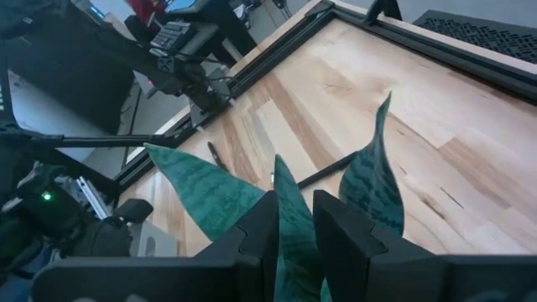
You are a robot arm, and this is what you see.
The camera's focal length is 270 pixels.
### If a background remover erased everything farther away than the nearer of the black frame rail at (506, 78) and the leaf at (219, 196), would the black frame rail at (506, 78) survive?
no

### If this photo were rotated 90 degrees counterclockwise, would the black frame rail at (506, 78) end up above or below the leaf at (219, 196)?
above

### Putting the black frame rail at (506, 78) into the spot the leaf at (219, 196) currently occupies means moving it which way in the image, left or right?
left

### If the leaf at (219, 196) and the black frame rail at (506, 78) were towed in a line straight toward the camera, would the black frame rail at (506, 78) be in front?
no

